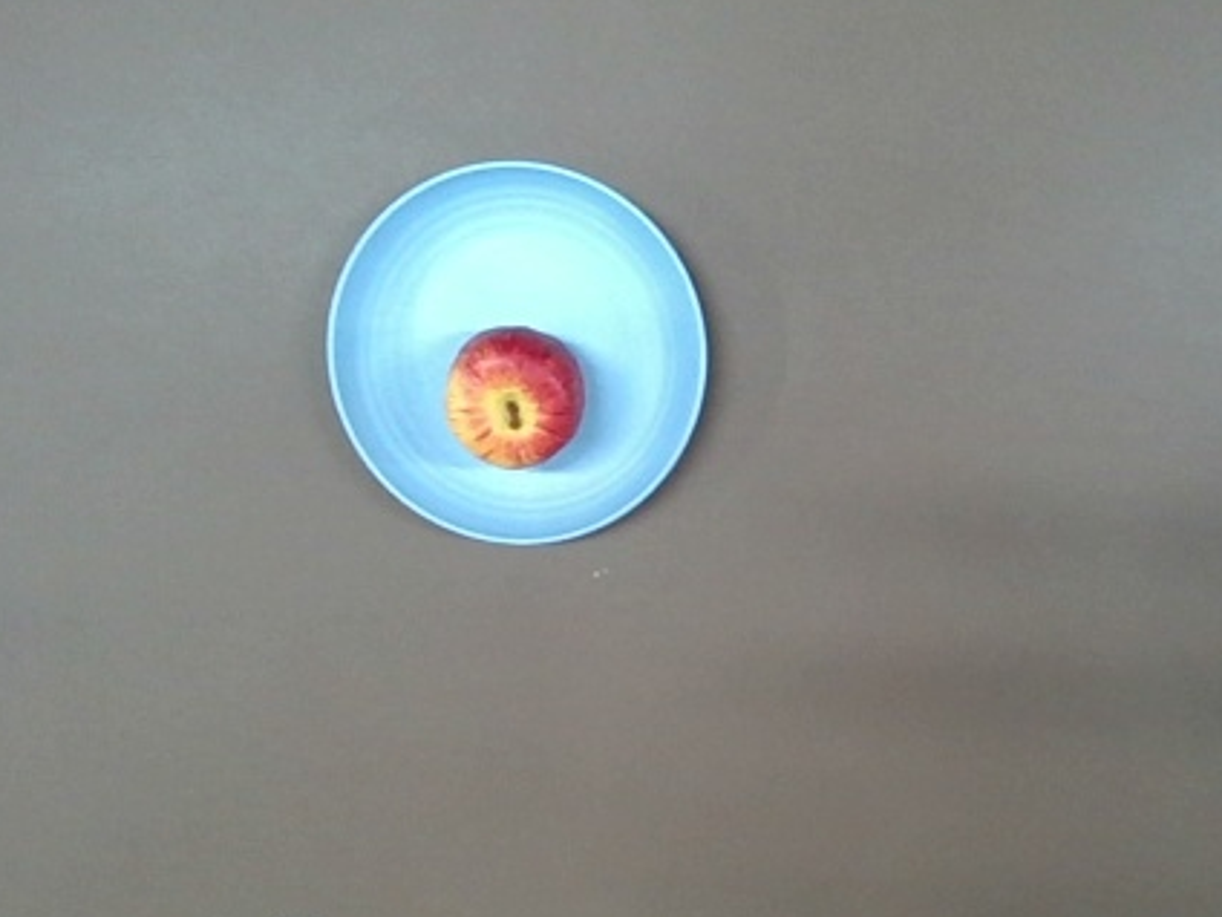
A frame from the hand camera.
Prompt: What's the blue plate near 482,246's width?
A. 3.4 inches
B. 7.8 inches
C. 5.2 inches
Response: B

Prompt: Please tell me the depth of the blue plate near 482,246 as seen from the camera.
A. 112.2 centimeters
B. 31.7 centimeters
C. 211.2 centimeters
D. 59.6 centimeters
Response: D

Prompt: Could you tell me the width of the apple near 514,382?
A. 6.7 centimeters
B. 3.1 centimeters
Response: A

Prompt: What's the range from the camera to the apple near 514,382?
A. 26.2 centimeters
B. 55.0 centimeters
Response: B

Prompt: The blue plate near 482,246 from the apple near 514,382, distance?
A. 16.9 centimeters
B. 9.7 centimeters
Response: B

